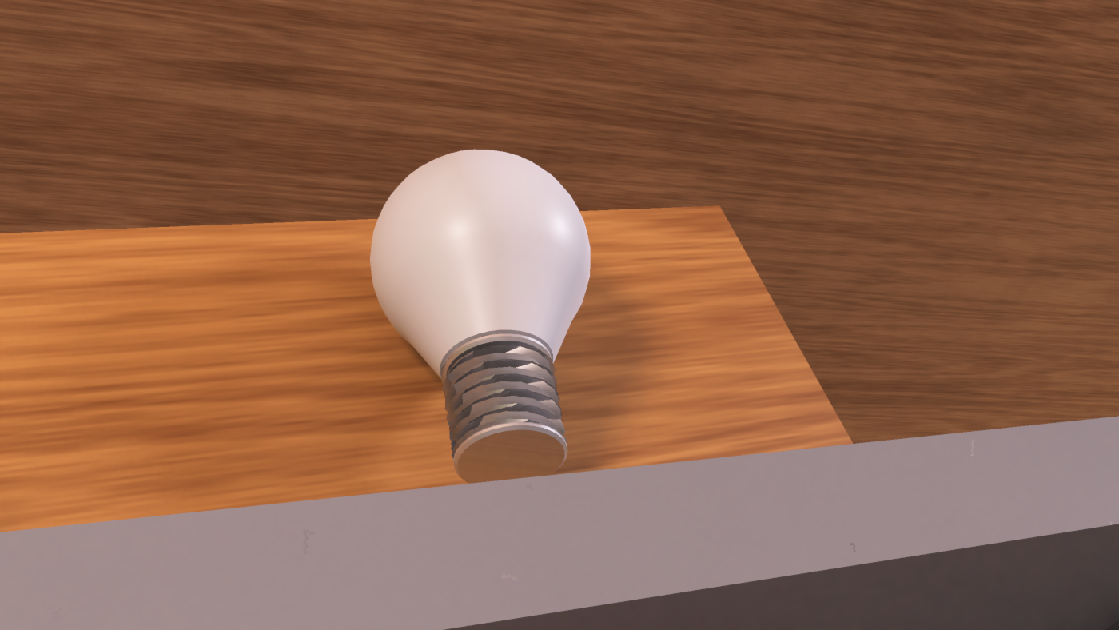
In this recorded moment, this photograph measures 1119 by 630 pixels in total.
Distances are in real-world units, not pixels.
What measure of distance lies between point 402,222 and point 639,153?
46.6 cm

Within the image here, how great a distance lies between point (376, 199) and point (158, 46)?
5.08 inches

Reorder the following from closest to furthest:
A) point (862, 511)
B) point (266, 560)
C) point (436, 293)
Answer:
point (266, 560), point (862, 511), point (436, 293)

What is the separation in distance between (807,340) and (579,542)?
728mm

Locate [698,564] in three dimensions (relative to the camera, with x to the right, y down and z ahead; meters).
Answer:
(0.013, 0.024, 0.156)

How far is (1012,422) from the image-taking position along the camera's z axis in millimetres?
1016

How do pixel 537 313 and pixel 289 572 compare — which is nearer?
pixel 289 572

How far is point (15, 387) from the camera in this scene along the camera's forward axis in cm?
22.5

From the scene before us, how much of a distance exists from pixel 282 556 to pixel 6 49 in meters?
0.470

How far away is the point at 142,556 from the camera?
0.433ft

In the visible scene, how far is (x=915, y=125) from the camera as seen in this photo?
0.738 m

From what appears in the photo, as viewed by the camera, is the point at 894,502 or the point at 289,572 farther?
the point at 894,502

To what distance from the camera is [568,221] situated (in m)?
0.245

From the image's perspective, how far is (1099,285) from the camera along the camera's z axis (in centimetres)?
90.4

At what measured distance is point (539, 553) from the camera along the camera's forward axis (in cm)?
14.9

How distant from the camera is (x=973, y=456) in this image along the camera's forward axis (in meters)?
0.183

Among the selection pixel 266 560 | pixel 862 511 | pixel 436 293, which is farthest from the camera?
pixel 436 293

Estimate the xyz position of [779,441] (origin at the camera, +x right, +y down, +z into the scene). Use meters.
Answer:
(0.038, 0.022, 0.282)

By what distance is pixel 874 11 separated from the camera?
667mm

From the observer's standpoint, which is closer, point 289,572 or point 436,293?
point 289,572

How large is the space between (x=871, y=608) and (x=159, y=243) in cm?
12.9

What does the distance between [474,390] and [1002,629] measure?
3.08 inches

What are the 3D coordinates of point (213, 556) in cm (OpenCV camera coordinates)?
(-2.9, 2.0, 13.5)
